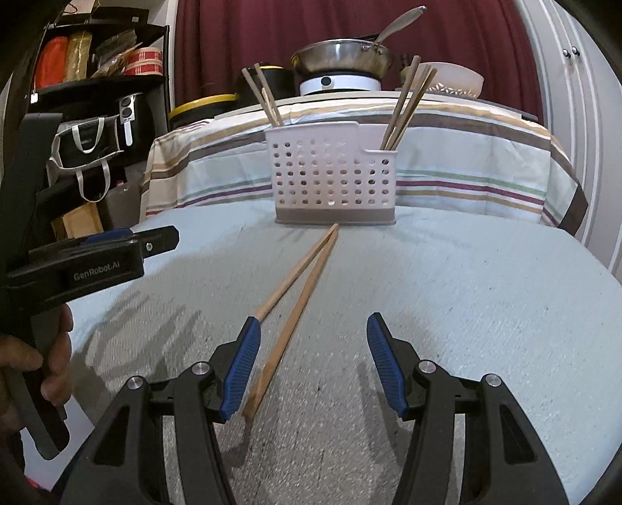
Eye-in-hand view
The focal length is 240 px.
**Estimate how far the white perforated utensil holder at (x=334, y=179) lies from the spot at (x=342, y=93) in the physical scene. Write NOT_FOUND for anything that's not in the picture.**
~355 mm

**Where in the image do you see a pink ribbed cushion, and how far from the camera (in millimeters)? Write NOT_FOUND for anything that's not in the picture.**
NOT_FOUND

